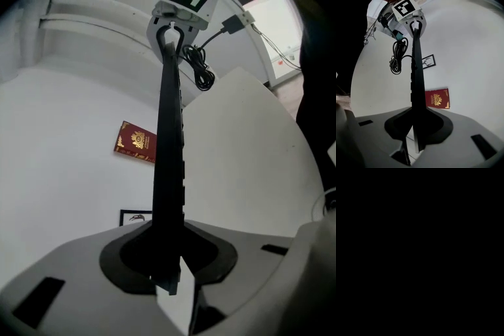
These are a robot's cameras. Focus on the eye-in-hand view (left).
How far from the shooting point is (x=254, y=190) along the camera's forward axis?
0.208 m

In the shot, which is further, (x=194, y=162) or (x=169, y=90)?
(x=194, y=162)

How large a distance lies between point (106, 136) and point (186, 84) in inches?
29.17

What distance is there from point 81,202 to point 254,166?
0.574 m

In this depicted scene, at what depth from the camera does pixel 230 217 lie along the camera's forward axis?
23.9 centimetres

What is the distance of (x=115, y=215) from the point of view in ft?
1.158

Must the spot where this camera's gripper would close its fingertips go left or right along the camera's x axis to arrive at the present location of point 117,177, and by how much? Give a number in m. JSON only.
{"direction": "left", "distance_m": 0.227}

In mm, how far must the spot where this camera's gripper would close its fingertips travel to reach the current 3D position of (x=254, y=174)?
254

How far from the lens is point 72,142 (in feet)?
1.034

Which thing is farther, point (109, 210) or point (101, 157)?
point (101, 157)

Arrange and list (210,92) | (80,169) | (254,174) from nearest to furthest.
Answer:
(254,174), (80,169), (210,92)

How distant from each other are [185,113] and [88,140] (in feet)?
1.637

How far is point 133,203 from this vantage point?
418 mm

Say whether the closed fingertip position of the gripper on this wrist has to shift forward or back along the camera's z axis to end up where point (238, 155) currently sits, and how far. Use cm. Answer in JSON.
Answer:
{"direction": "forward", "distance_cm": 15.0}

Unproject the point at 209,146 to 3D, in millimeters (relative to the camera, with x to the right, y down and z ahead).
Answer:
(153, -78, 346)

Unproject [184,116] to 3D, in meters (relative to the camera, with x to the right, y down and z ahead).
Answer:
(0.091, -0.276, 0.494)

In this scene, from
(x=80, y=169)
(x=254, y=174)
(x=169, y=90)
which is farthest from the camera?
(x=80, y=169)

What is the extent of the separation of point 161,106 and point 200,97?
46.5 centimetres

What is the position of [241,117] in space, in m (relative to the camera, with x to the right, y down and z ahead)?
(0.239, -0.166, 0.264)

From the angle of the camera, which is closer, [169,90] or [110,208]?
[169,90]

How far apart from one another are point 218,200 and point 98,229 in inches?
17.34

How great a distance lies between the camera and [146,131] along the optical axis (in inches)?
21.13

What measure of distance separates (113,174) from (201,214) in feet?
1.281

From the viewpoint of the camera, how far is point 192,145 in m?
0.416

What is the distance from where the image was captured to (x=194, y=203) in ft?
1.132

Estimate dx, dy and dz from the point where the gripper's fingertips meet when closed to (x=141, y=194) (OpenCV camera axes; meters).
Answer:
(-0.130, 0.073, 0.348)

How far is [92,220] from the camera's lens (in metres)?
0.290
